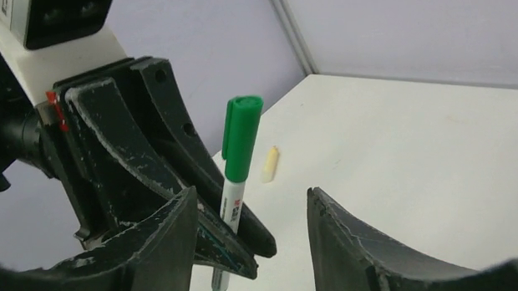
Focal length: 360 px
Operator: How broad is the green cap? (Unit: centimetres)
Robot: 1.3 centimeters
